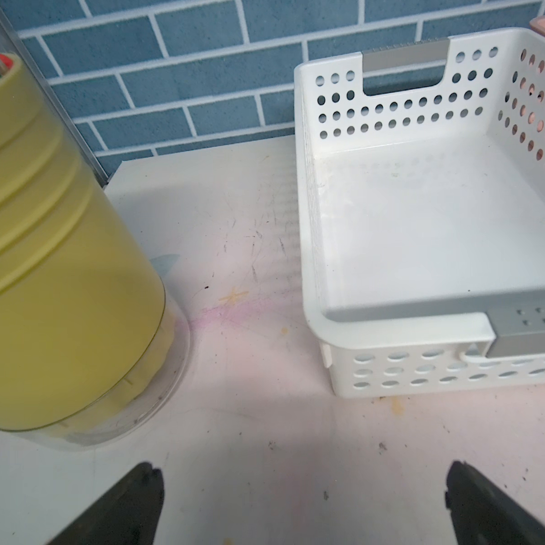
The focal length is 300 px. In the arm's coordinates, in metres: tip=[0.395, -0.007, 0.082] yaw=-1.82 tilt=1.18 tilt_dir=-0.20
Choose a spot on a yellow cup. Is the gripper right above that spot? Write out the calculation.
Yellow cup: pixel (22, 303)
Going straight down, the gripper lands at: (320, 504)
Offset right in the image ≈ -0.098 m
Offset up in the image ≈ 0.045 m
Image right, in the arm's axes = (cos(yaw), sin(yaw)) = (cos(-1.82), sin(-1.82)) = (-0.247, -0.969)
Image up, in the arm's axes = (-sin(yaw), cos(yaw)) = (0.969, -0.247)
Move = offset right × image right + offset up × image up = -0.098 × (-0.247, -0.969) + 0.045 × (0.969, -0.247) = (0.068, 0.084) m
Target = tip + move = (0.395, -0.007) + (0.068, 0.084) = (0.463, 0.077) m
Distance to move = √(0.068² + 0.084²) = 0.108 m
Lined up (within 0.02 m)? 0.108 ≥ 0.02, so no
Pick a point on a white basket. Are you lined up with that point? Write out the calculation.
White basket: pixel (479, 194)
Going straight down, the gripper lands at: (320, 504)
Offset right in the image ≈ 0.150 m
Offset up in the image ≈ 0.215 m
Image right, in the arm's axes = (cos(yaw), sin(yaw)) = (cos(-1.82), sin(-1.82)) = (-0.247, -0.969)
Image up, in the arm's axes = (-sin(yaw), cos(yaw)) = (0.969, -0.247)
Move = offset right × image right + offset up × image up = 0.150 × (-0.247, -0.969) + 0.215 × (0.969, -0.247) = (0.171, -0.198) m
Target = tip + move = (0.395, -0.007) + (0.171, -0.198) = (0.566, -0.205) m
Distance to move = √(0.171² + (-0.198)²) = 0.262 m
Lined up (within 0.02 m)? 0.262 ≥ 0.02, so no
